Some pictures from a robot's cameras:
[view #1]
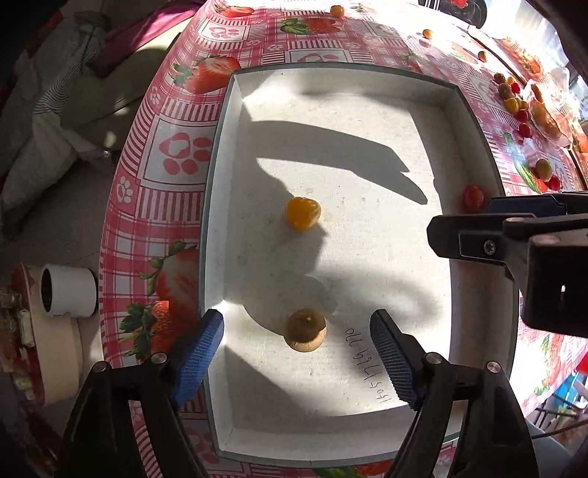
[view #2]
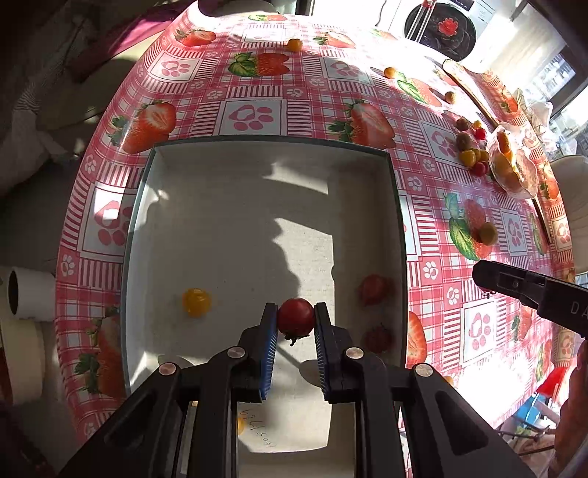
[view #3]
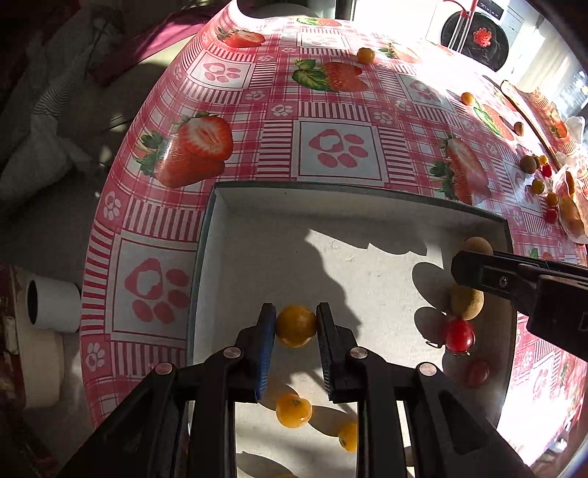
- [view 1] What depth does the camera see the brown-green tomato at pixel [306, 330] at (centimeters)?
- approx. 12 centimetres
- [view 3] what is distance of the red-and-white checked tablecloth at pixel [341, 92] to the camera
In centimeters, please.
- approx. 20 centimetres
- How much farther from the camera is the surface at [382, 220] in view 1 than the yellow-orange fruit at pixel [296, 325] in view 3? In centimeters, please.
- 3 centimetres
